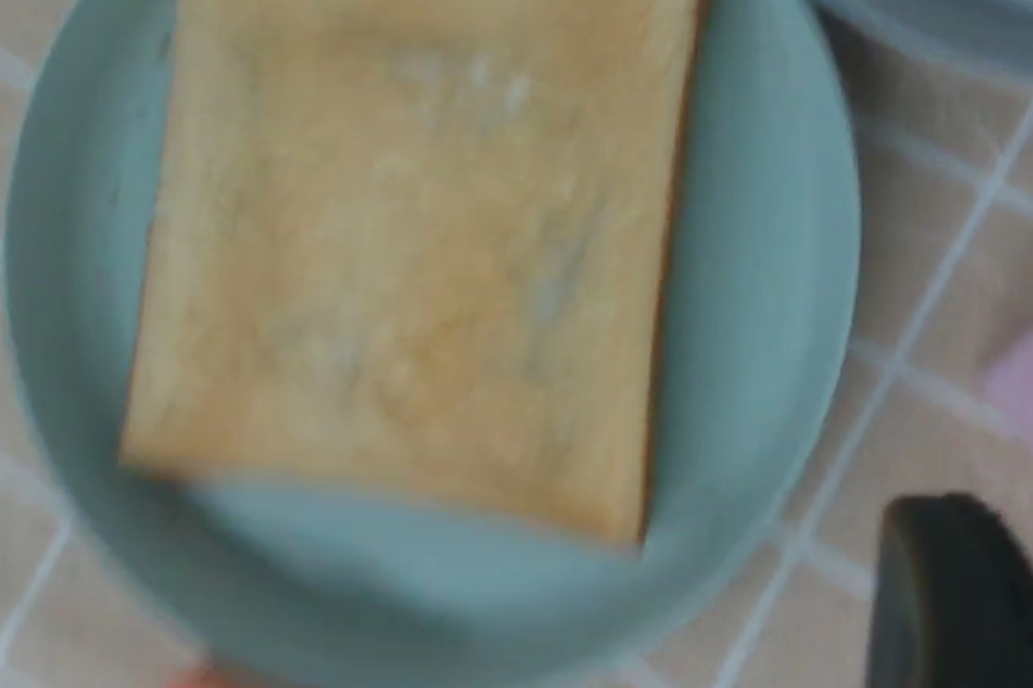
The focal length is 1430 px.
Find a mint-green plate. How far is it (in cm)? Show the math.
Position in the image: (381, 603)
Endpoints: (7, 260), (857, 230)
Span in pixels = √((857 − 7)² + (260 − 230)²) = 851 px
Physical span ≈ 18.7 cm
Distance = focal length × physical span / span in pixels = 1430 × 18.7 / 851 = 31.4 cm
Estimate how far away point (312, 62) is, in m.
0.310
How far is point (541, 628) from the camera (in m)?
0.297
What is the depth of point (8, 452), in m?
0.342
